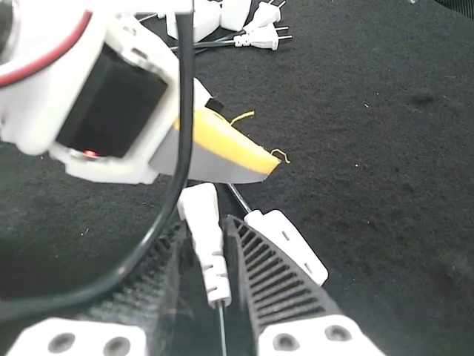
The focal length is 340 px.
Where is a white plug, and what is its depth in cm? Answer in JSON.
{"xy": [198, 207], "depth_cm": 12.5}
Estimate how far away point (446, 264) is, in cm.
20.9
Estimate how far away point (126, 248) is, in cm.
20.0
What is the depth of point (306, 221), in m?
0.22
